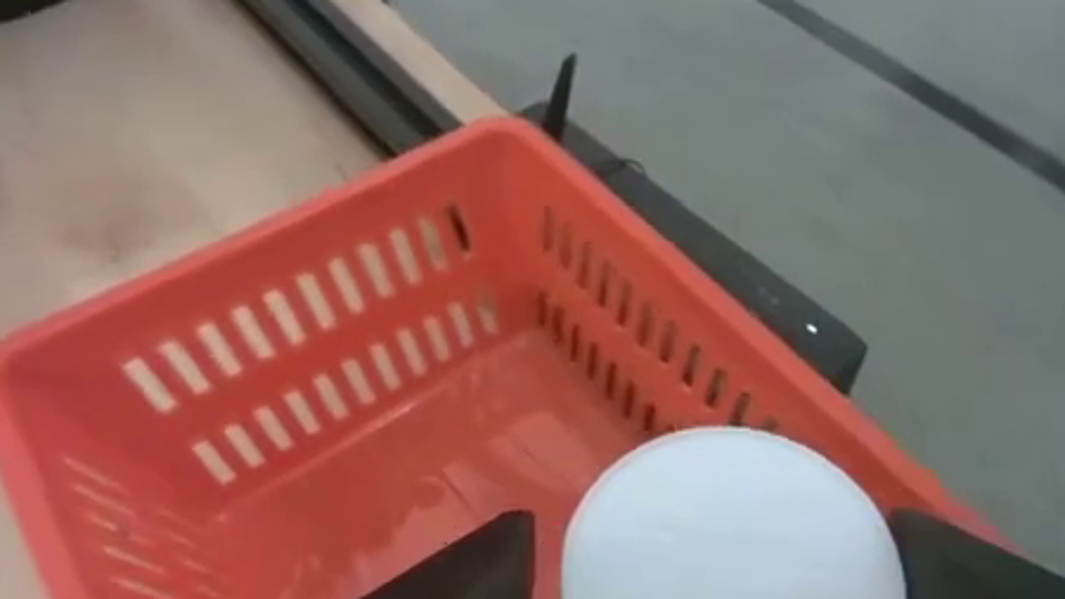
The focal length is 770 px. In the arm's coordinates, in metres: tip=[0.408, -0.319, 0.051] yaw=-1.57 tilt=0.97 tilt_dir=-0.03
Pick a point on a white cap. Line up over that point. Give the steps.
White cap: pixel (734, 585)
Spot straight below the gripper: (713, 538)
Gap right in the image ≈ 0.001 m
Gap up in the image ≈ -0.012 m
Image right, in the arm's axes = (cos(yaw), sin(yaw)) = (cos(-1.57), sin(-1.57)) = (0.001, -1.000)
Image up, in the arm's axes = (-sin(yaw), cos(yaw)) = (1.000, 0.001)
Move = gap right × image right + gap up × image up = 0.001 × (0.001, -1.000) + (-0.012) × (1.000, 0.001) = (-0.012, -0.001) m
New position = tip + move = (0.408, -0.319) + (-0.012, -0.001) = (0.396, -0.320) m
Length of the move = √((-0.012)² + (-0.001)²) = 0.012 m
Lined up to begin with (within 0.02 m)? 0.012 < 0.02, so yes
